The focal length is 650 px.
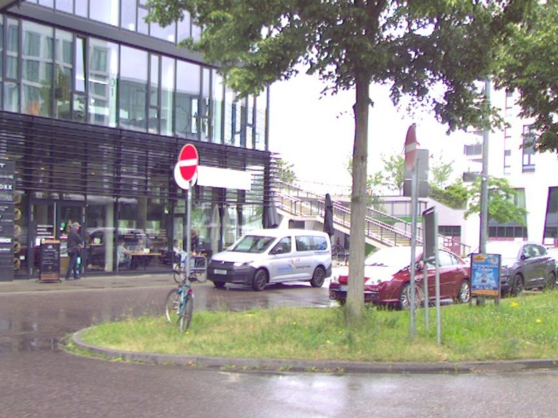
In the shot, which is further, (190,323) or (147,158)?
(147,158)

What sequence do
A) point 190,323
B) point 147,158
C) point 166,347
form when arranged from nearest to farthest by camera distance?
point 166,347 → point 190,323 → point 147,158

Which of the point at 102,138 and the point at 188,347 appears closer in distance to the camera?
the point at 188,347

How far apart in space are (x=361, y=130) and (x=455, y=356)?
3.64 m

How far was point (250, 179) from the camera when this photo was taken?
26.6 metres

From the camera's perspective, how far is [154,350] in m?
8.23

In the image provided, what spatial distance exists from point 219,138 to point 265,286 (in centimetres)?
911

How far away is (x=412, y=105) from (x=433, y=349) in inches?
191

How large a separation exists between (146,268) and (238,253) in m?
9.19

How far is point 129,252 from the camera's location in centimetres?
2434

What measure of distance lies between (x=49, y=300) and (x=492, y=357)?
32.3ft

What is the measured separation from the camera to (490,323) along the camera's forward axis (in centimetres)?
1046

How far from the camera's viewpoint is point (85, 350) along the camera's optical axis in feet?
27.8

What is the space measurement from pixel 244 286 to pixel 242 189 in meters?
7.81

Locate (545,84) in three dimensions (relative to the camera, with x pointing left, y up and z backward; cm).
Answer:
(-672, 304, -1793)

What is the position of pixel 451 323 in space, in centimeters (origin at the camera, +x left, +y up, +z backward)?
(-266, -174, -1061)

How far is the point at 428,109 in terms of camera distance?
1175 centimetres

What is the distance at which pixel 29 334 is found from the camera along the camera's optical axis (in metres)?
9.71

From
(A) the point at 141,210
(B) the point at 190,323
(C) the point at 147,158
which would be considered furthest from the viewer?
(A) the point at 141,210

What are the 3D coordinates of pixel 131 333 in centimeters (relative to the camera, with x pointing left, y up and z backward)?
(214, -173, -918)

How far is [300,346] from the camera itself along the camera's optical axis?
8414 millimetres

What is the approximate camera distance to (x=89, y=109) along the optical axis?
22975mm

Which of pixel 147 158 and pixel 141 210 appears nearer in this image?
pixel 147 158
